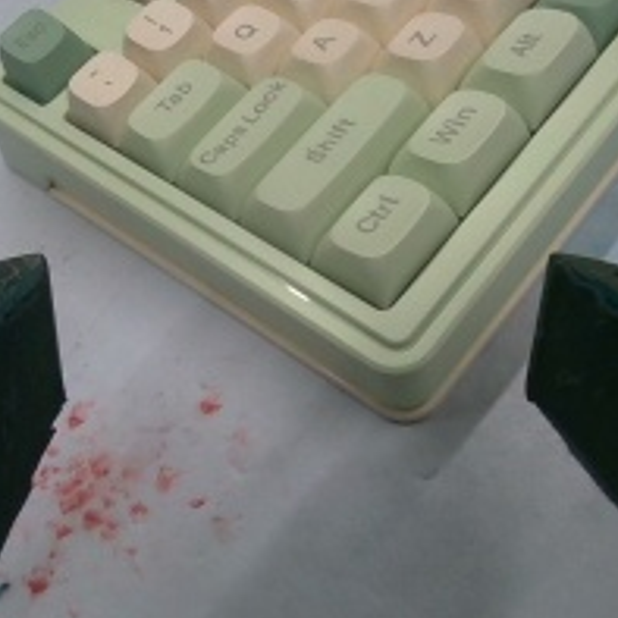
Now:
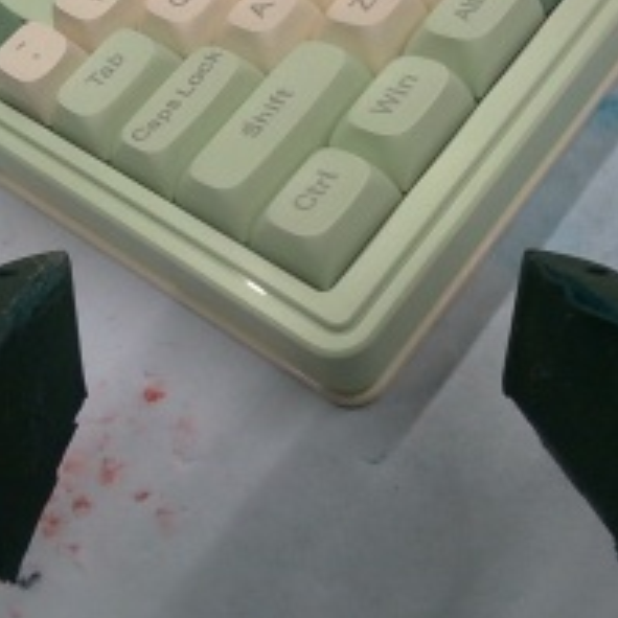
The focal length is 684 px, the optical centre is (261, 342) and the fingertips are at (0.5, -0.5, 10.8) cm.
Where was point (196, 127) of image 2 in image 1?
[261, 152]
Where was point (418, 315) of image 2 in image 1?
[472, 335]
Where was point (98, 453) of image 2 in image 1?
[155, 461]
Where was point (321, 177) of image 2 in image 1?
[383, 201]
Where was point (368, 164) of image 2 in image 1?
[428, 190]
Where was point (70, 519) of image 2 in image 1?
[128, 523]
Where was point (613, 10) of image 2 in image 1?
out of view
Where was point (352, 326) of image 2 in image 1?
[409, 344]
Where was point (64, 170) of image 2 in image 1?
[131, 190]
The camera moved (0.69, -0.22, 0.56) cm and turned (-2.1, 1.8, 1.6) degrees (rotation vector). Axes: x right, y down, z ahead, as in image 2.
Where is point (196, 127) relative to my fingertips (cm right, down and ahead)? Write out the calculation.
In image 1: (261, 152)
Lens distortion: small
Without the rotation = (261, 152) rotated by (2.1, -1.8, -1.6) degrees = (234, 125)
Disparity in x = 234 − 196 = 38 px
Pixels from centre = 234 − 261 = -27 px
Depth = (focal length × move right − pixels from centre × move ahead) ÷ disparity = (684 × 0.69 − (-27) × 0.56) ÷ 38 = (471.96 − (-15.12)) ÷ 38 = 487.08 ÷ 38 = 12.8 cm
Right of the camera = (x − centre x) × depth ÷ focal length = (196 − 261) × 12.8 ÷ 684 = -1.2 cm
Down from the camera = (y − centre y) × depth ÷ focal length = (127 − 342) × 12.8 ÷ 684 = -4.0 cm
Offset = (right, down, depth) − fingertips = (-1.2, -4.0, 12.8) − (0.5, -0.5, 10.8) = (-1.7, -3.5, 2.0) cm
Between the fingers? no
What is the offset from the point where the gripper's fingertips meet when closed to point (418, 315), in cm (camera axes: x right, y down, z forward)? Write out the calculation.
In image 1: (472, 335)
Lens distortion: small
Without the rotation = (472, 335) rotated by (2.1, -1.8, -1.6) degrees = (448, 305)
Disparity in x = 448 − 418 = 30 px
Pixels from centre = 448 − 261 = 187 px
Depth = (focal length × move right − pixels from centre × move ahead) ÷ disparity = (684 × 0.69 − 187 × 0.56) ÷ 30 = (471.96 − 104.72) ÷ 30 = 367.24 ÷ 30 = 12.2 cm
Right of the camera = (x − centre x) × depth ÷ focal length = (418 − 261) × 12.2 ÷ 684 = 2.8 cm
Down from the camera = (y − centre y) × depth ÷ focal length = (315 − 342) × 12.2 ÷ 684 = -0.5 cm
Offset = (right, down, depth) − fingertips = (2.8, -0.5, 12.2) − (0.5, -0.5, 10.8) = (2.3, 0.0, 1.4) cm
Between the fingers? maybe
